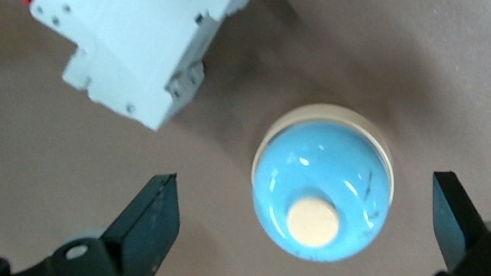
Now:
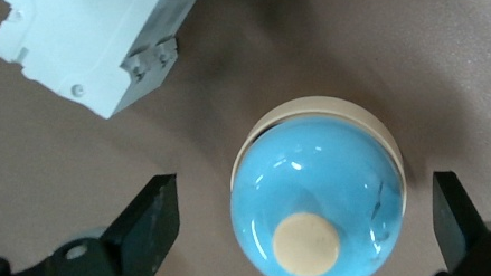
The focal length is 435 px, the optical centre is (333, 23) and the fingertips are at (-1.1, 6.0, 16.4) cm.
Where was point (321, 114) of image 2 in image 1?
[323, 119]
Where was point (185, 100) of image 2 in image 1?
[211, 109]
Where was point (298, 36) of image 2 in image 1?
[301, 53]
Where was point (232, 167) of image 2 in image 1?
[252, 163]
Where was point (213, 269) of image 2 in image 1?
[239, 248]
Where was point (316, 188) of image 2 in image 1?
[320, 179]
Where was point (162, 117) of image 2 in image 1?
[195, 123]
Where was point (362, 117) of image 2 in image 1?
[356, 121]
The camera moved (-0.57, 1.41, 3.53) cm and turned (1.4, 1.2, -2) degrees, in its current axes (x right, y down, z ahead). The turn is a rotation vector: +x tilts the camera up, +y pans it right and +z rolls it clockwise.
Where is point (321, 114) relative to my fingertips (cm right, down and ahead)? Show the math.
In image 1: (323, 119)
Lens distortion: small
Corrected for the turn = (323, 119) rotated by (-1.4, -1.2, 2) degrees = (310, 130)
Parallax in y = 130 - 114 = 16 px
Pixels from centre = 130 - 23 = 107 px
Depth = (focal length * move down - pixels from centre * move ahead) / parallax = (435 * 1.41 - 107 * 3.53) / 16 = (613.35 - 377.71) / 16 = 235.64 / 16 = 14.7 cm
Right of the camera = (x - centre x) * depth / focal length = (321 - 333) * 14.7 / 435 = -0.4 cm
Down from the camera = (y - centre y) * depth / focal length = (114 - 23) * 14.7 / 435 = 3.1 cm
From the fingertips = (right, down, depth) - fingertips = (-0.4, 3.1, 14.7) - (-1.1, 6.0, 16.4) = (0.7, -2.9, -1.7) cm
Between the fingers? no
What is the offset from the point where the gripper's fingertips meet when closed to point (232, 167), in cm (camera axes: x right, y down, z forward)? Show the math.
In image 1: (252, 163)
Lens distortion: small
Corrected for the turn = (252, 163) rotated by (-1.4, -1.2, 2) degrees = (237, 172)
Parallax in x = 237 - 232 = 5 px, too small to triangulate
Depth ~ 16.8 cm
Right of the camera = (x - centre x) * depth / focal length = (232 - 333) * 16.8 / 435 = -3.9 cm
Down from the camera = (y - centre y) * depth / focal length = (167 - 23) * 16.8 / 435 = 5.6 cm
From the fingertips = (right, down, depth) - fingertips = (-3.9, 5.6, 16.8) - (-1.1, 6.0, 16.4) = (-2.8, -0.4, 0.4) cm
Between the fingers? maybe
